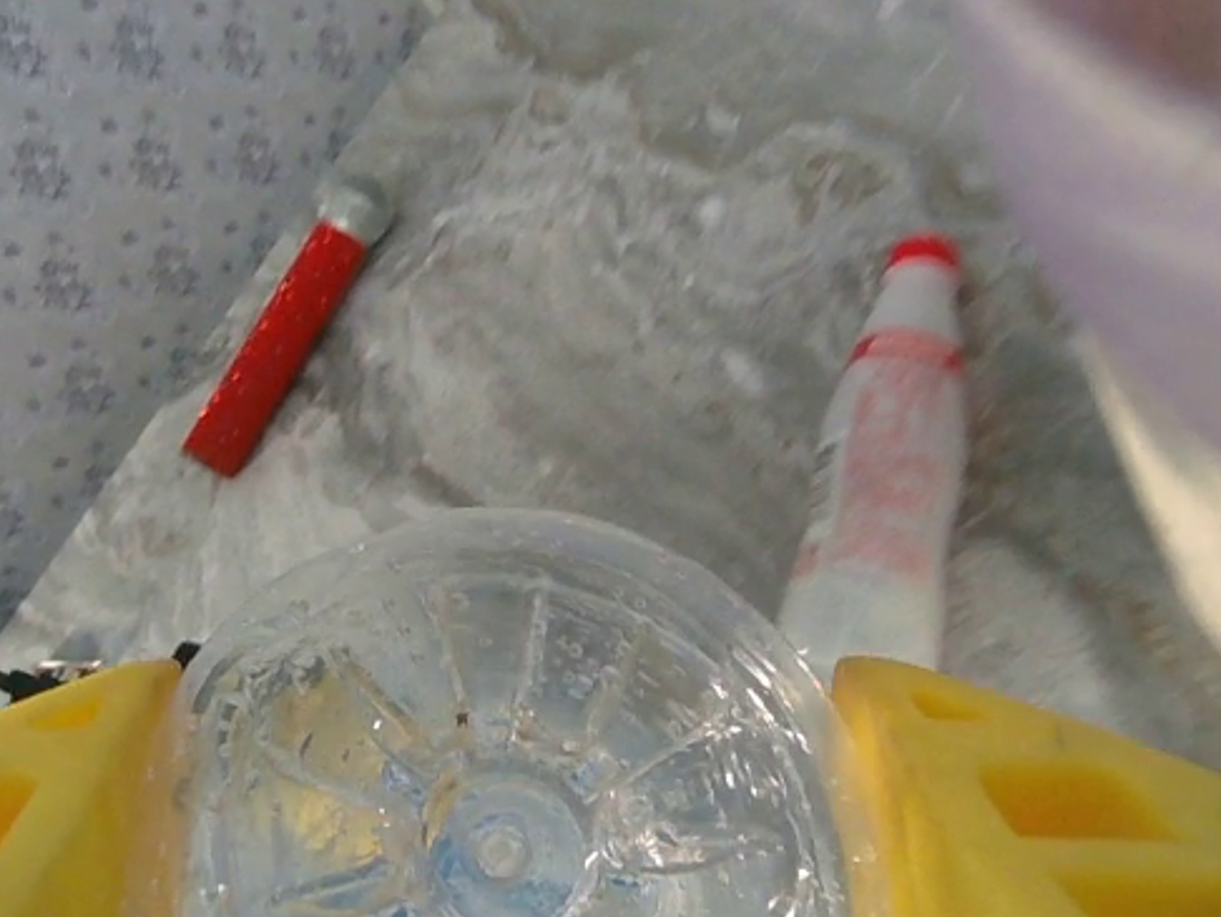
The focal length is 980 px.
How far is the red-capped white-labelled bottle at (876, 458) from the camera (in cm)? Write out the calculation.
Actual span ≈ 5.3 cm
Opposite edges: (819, 451), (963, 470)
Span in the image = √((963 − 819)² + (470 − 451)²) = 145 px
Depth = focal length × actual span / span in the image = 980 × 5.3 / 145 = 35.8 cm
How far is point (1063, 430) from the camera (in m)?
0.39
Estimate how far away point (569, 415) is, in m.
0.53
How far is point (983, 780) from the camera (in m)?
0.07
